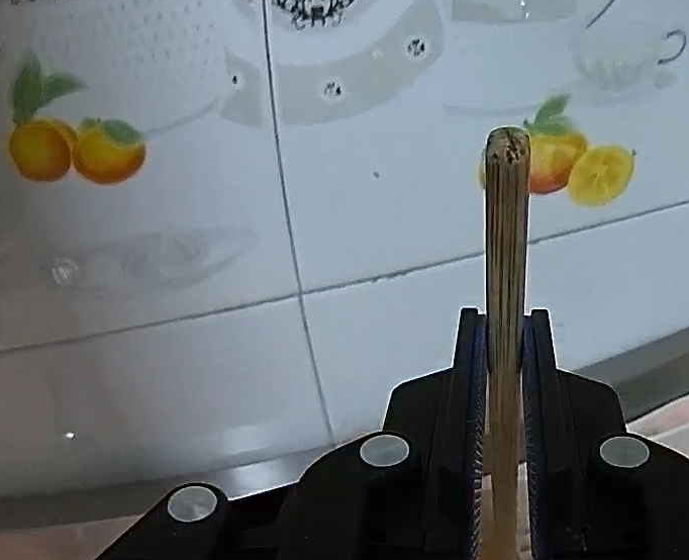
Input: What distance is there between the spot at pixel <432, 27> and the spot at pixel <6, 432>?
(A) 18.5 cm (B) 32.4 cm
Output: (B) 32.4 cm
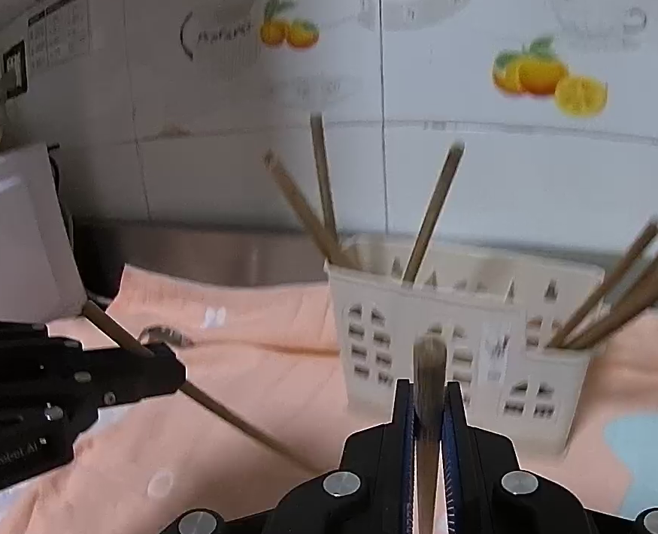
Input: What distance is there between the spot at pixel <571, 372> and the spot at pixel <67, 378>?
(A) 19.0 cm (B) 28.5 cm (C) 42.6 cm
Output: (B) 28.5 cm
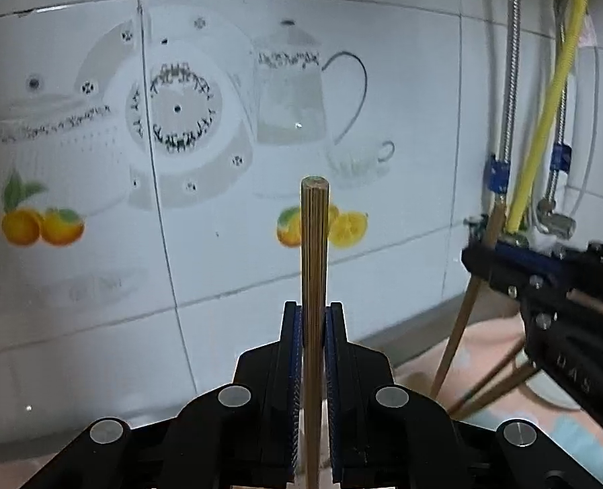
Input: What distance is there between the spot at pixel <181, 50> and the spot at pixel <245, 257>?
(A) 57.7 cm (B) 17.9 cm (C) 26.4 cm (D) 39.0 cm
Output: (B) 17.9 cm
